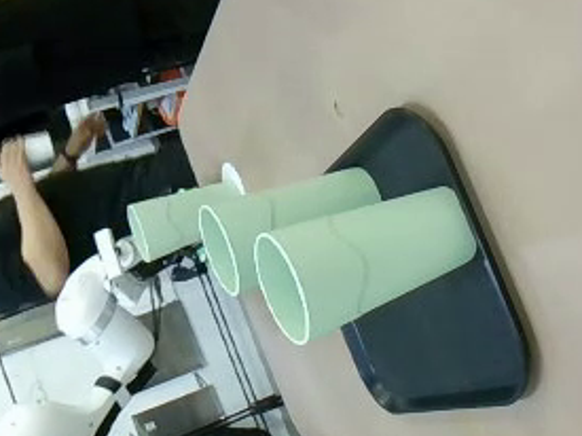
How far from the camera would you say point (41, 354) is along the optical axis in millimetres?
4154

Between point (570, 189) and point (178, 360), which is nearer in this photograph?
point (570, 189)

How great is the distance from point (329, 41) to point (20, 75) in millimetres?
1876

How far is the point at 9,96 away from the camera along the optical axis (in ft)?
7.794

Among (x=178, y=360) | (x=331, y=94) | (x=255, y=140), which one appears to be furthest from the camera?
(x=178, y=360)

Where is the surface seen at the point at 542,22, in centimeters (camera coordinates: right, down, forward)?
(15.6, -12.4, 45.5)

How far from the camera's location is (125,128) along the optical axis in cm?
379.9

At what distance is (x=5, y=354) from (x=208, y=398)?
119.6cm

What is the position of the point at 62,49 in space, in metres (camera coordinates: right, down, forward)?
(-0.738, -0.544, 2.372)

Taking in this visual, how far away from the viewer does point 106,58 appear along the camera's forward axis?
97.50 inches

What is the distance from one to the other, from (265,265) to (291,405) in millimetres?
659

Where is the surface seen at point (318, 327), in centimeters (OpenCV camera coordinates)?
(1.9, 7.6, 53.4)

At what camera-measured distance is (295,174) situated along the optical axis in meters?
0.899

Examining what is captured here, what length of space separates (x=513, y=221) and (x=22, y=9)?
7.044 feet

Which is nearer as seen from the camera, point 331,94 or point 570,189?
point 570,189

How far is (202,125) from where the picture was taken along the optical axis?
3.851ft

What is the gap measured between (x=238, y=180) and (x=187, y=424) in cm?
342.5

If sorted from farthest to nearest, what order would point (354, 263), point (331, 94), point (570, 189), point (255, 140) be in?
point (255, 140), point (331, 94), point (354, 263), point (570, 189)

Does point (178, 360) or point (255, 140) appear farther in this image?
point (178, 360)

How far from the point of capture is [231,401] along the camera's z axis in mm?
4357

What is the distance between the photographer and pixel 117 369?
4.110ft

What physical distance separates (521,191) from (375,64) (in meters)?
0.194

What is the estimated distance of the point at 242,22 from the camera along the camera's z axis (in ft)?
2.955
